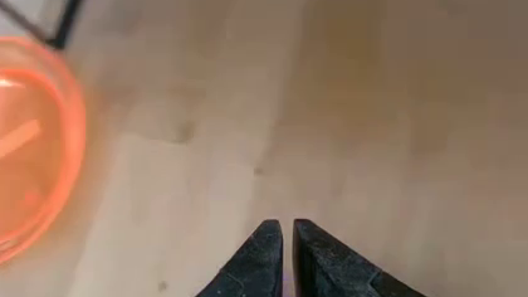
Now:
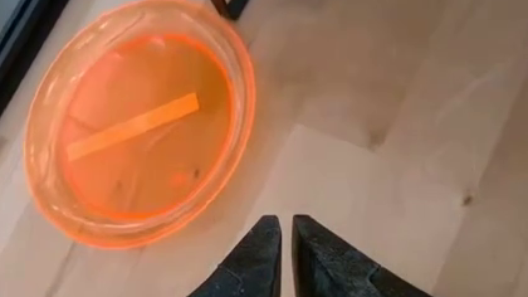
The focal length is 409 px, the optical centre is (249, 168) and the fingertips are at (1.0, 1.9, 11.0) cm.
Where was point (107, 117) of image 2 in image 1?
out of view
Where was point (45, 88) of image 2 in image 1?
out of view
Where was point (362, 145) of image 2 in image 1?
[176, 142]
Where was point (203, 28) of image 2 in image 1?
[32, 61]
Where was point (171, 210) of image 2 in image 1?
[26, 226]
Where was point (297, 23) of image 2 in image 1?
[115, 45]
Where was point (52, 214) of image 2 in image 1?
out of view
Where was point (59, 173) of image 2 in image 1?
out of view
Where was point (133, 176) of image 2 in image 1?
out of view
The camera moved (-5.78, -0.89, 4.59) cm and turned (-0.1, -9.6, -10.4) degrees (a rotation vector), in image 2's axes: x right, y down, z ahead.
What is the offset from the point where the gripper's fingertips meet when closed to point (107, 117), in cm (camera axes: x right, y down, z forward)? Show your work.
Same point in image 1: out of view, so can't triangulate
Estimated depth ≈ 26.8 cm
Right of the camera = (x - centre x) * depth / focal length = (107 - 249) * 26.8 / 409 = -9.3 cm
Down from the camera = (y - centre y) * depth / focal length = (117 - 168) * 26.8 / 409 = -3.3 cm
From the fingertips = (right, down, depth) - fingertips = (-9.3, -3.3, 26.8) - (1.0, 1.9, 11.0) = (-10.3, -5.2, 15.8) cm
Would the fingertips close on that exact spot? no
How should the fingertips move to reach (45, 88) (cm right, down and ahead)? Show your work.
Same point in image 1: out of view, so can't triangulate
Estimated depth ≈ 27.5 cm
Right of the camera ≈ -13.9 cm
Down from the camera ≈ -5.4 cm
From the fingertips = (right, down, depth) - fingertips = (-13.9, -5.4, 27.5) - (1.0, 1.9, 11.0) = (-14.9, -7.3, 16.5) cm
Would the fingertips close on that exact spot? no
